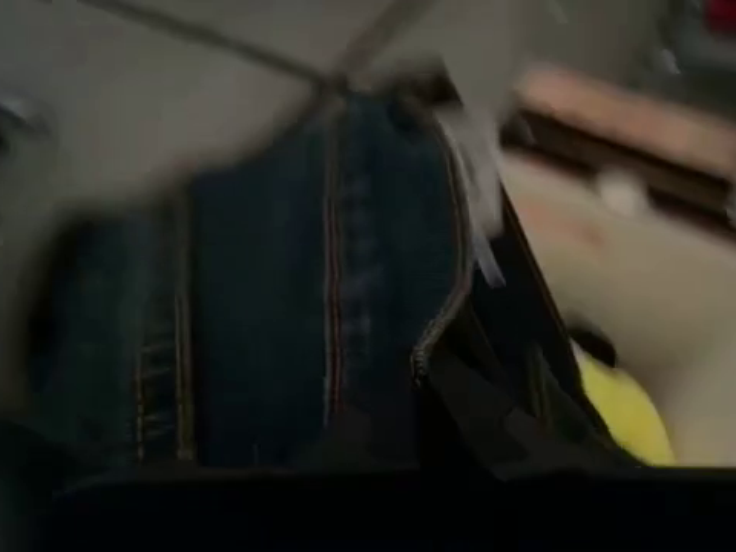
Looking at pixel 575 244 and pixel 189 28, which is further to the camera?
pixel 189 28

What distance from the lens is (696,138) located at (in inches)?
25.09

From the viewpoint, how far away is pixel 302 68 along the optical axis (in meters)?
1.933

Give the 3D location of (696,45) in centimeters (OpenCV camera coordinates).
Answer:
(102.9, -72.2, 152.9)

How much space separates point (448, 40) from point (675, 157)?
5.067ft

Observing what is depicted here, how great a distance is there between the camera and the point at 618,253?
0.367 metres

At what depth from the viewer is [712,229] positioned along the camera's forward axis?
0.572 metres

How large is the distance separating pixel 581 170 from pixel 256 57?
1.717 m

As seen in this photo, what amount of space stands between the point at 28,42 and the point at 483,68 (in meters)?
1.976

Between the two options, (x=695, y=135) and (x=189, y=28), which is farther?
(x=189, y=28)

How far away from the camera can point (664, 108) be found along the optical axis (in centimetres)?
67.0

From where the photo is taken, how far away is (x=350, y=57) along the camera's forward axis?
194.0cm

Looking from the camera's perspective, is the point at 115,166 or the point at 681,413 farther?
the point at 115,166

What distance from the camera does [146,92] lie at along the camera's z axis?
194.8 centimetres

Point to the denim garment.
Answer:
(339, 292)

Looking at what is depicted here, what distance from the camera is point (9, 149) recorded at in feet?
6.051

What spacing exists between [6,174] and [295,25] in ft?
4.053

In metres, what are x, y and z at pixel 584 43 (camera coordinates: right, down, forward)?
(0.824, -0.883, 1.869)
